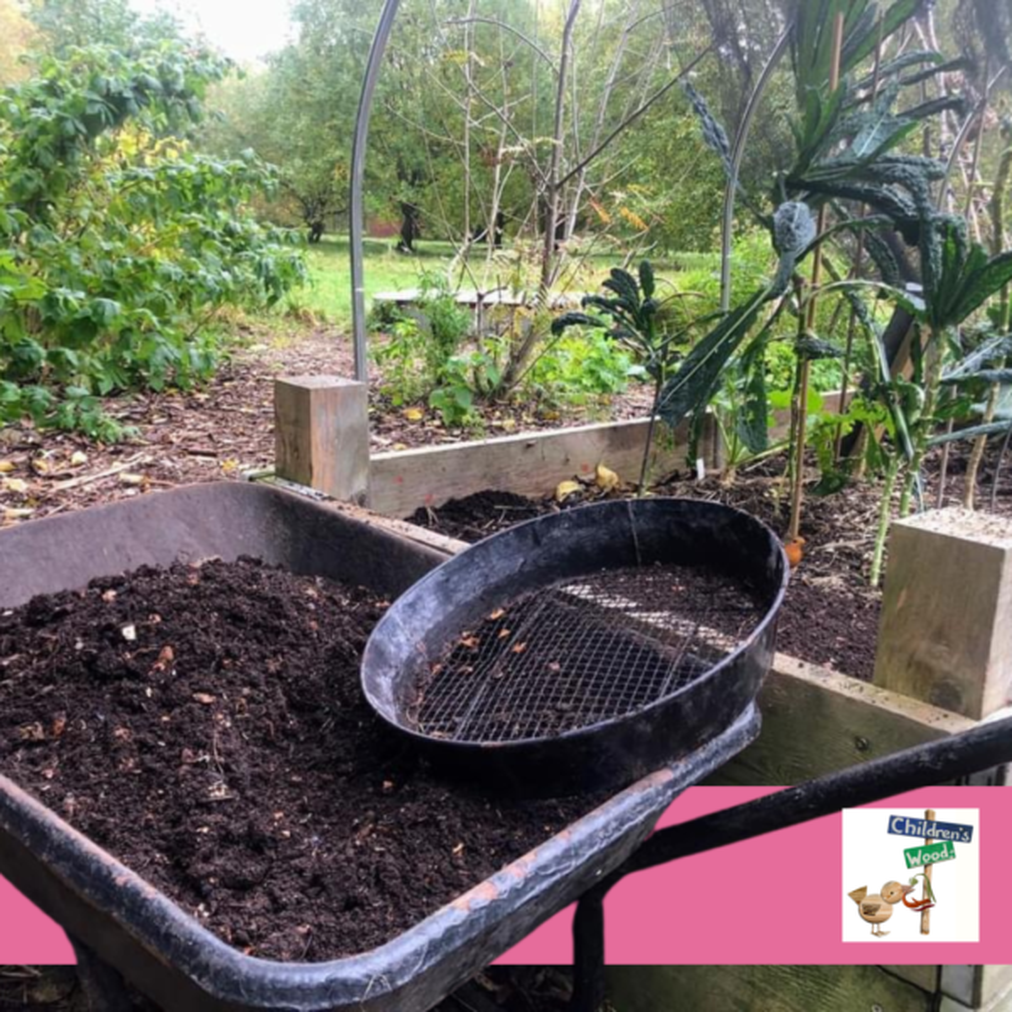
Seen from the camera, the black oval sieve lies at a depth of 1.27 m.
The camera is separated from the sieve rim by 1.05 m.
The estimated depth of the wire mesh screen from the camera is 1.26 m.
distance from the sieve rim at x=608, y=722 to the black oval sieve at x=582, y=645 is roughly 0.23 m
